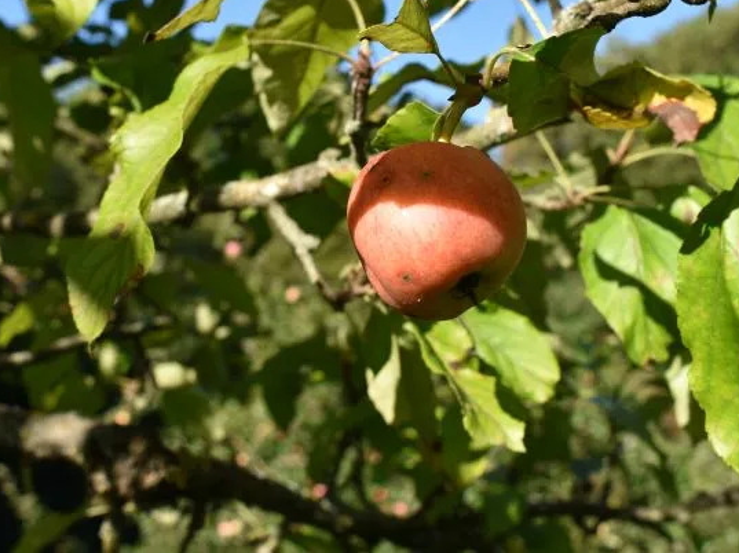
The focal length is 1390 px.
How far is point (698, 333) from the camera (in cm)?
47.5
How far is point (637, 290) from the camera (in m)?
0.64
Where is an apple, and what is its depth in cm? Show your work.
Pixel: (435, 227)
Edges: (376, 156), (490, 293)
Size in pixels = sqrt((490 - 376)^2 + (293 - 156)^2) = 178 px
Physical size: about 6.2 cm
Distance from the camera = focal length * physical size / size in pixels = 1390 * 6.2 / 178 = 48.4 cm
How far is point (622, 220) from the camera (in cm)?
63.9
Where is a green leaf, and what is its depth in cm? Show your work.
Pixel: (136, 190)
Edges: (76, 325), (227, 30)
Size in pixels = sqrt((227 - 76)^2 + (325 - 30)^2) = 331 px
Physical size: about 12.1 cm
Distance from the camera = focal length * physical size / size in pixels = 1390 * 12.1 / 331 = 50.8 cm
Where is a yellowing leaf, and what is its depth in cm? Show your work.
Pixel: (640, 98)
Edges: (573, 99), (713, 98)
Size in pixels = sqrt((713 - 573)^2 + (99 - 98)^2) = 140 px
Physical size: about 5.2 cm
Distance from the camera = focal length * physical size / size in pixels = 1390 * 5.2 / 140 = 51.6 cm
